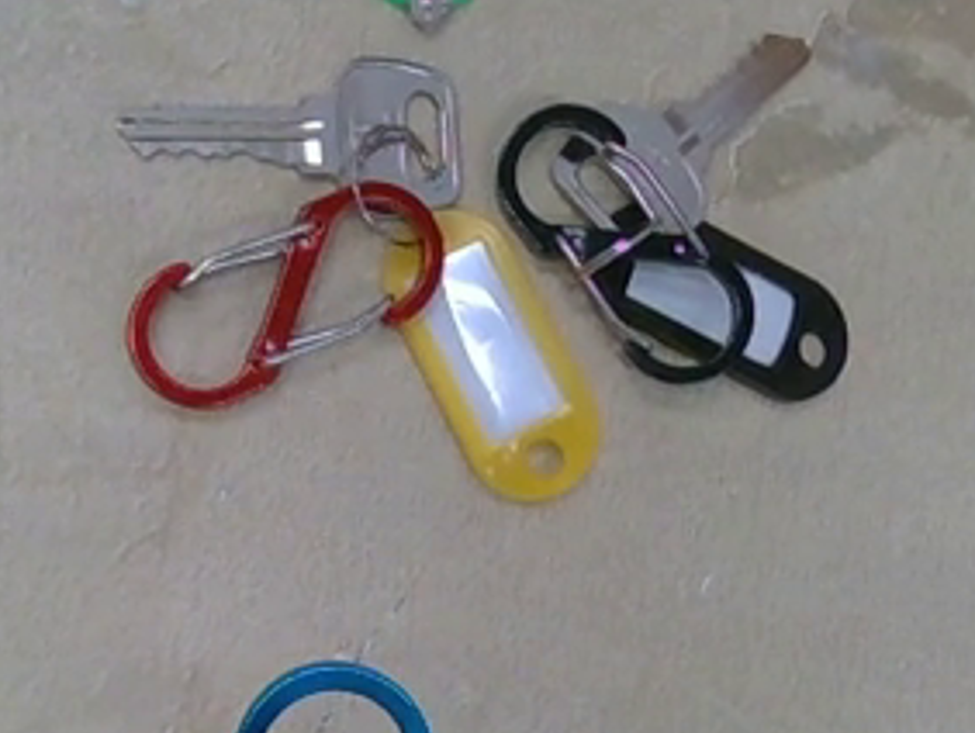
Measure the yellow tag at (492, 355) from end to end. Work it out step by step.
Real size ≈ 4.1 cm
Opposite edges: (445, 264), (563, 491)
Apparent size = sqrt((563 - 445)^2 + (491 - 264)^2) = 256 px
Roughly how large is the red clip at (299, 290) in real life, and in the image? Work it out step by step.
Real size ≈ 5.1 cm
Opposite edges: (134, 365), (437, 228)
Apparent size = sqrt((437 - 134)^2 + (365 - 228)^2) = 333 px
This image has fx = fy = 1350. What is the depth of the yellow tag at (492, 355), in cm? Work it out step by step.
Depth = focal length * real size / apparent size = 1350 * 4.1 / 256 = 21.6 cm
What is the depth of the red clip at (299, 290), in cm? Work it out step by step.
Depth = focal length * real size / apparent size = 1350 * 5.1 / 333 = 20.7 cm
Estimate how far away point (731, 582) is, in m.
0.228
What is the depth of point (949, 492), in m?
0.237
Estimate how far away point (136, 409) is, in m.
0.204
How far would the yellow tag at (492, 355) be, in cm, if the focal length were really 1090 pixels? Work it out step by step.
Depth = focal length * real size / apparent size = 1090 * 4.1 / 256 = 17.5 cm
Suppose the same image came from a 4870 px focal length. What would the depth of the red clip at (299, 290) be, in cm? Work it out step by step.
Depth = focal length * real size / apparent size = 4870 * 5.1 / 333 = 74.6 cm
